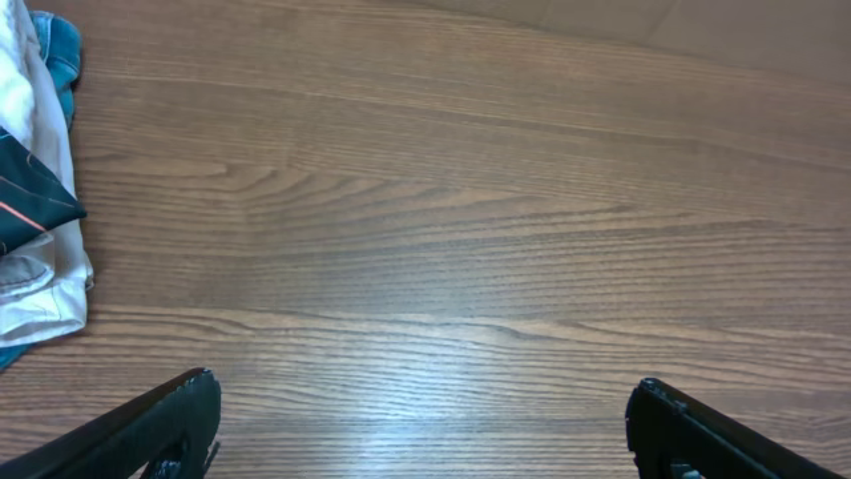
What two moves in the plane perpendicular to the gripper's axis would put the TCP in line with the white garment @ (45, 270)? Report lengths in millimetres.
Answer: 218 left, then 51 down
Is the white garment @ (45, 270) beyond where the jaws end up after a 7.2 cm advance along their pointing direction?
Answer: yes
